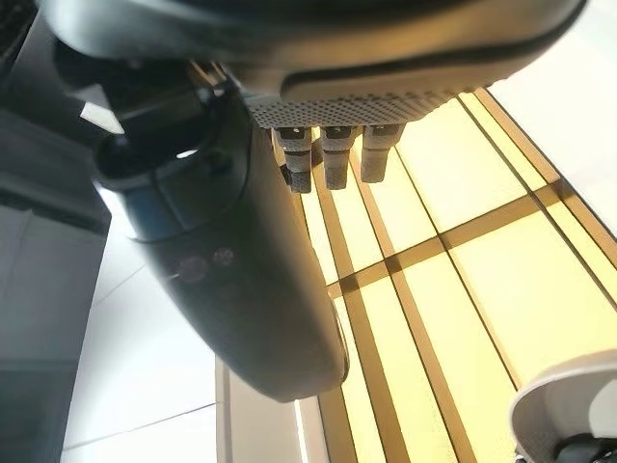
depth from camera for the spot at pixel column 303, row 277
approx. 2.7in

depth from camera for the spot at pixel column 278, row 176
approx. 2.4in

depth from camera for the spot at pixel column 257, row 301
approx. 2.6in

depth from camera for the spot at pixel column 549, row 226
approx. 25.7in

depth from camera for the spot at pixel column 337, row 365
approx. 3.7in

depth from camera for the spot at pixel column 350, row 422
approx. 29.6in

